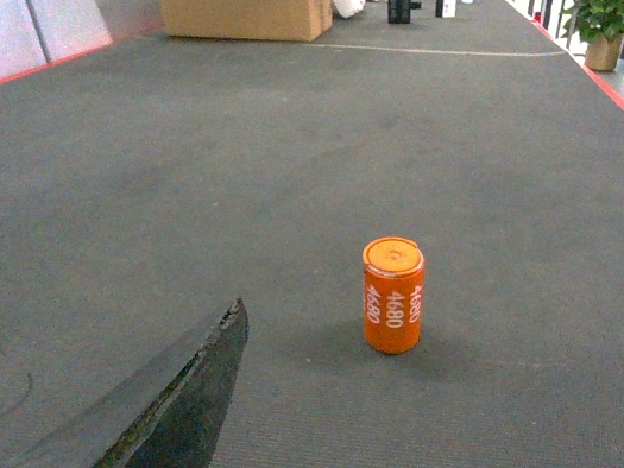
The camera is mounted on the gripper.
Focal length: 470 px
remaining end effector advance to the orange cap (centimetres)? -> 18.2
